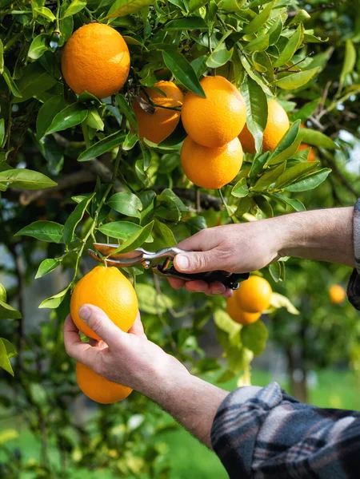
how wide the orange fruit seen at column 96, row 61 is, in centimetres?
Roughly 8.2 centimetres.

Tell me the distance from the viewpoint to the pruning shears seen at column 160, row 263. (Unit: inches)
Roughly 45.3 inches.

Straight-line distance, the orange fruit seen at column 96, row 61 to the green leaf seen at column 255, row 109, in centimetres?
Roughly 20.5 centimetres.

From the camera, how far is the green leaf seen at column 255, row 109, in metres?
Roughly 1.086 metres.

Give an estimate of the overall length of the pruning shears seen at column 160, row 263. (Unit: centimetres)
Roughly 19.5 centimetres.

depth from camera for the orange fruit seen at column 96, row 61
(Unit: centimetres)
Roughly 99.7 centimetres.

